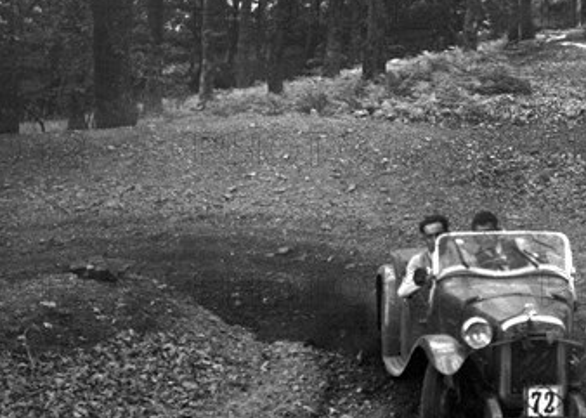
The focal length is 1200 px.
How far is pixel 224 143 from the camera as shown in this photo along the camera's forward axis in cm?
1955

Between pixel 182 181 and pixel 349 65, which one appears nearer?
pixel 182 181

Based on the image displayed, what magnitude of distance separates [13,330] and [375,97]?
40.0 ft

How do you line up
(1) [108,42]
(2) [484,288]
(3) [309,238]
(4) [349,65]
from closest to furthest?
(2) [484,288] → (3) [309,238] → (1) [108,42] → (4) [349,65]

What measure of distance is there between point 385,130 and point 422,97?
2546 mm

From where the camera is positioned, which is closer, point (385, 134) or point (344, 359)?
point (344, 359)

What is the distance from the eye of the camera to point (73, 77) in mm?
25837

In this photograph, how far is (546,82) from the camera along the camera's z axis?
25.4 metres

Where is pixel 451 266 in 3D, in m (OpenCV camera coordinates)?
(1.34, 0.48, 10.07)

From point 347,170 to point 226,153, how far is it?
2.16 metres

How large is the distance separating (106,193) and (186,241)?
9.80 ft

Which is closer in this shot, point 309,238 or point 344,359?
point 344,359

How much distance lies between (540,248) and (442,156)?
8.48 metres

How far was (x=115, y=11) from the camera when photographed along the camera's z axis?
2129 cm

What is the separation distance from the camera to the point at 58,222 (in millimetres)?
16735

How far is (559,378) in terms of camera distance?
29.1ft

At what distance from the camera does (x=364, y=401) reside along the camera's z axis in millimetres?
10938

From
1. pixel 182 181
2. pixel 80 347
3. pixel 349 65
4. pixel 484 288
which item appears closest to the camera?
pixel 484 288

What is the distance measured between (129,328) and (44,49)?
1360cm

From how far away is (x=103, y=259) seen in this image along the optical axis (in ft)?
46.1

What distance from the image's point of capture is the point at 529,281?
978 cm

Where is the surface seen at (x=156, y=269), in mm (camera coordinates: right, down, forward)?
(-1585, 709, 14112)

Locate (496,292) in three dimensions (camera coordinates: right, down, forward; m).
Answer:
(1.64, 0.67, 9.60)
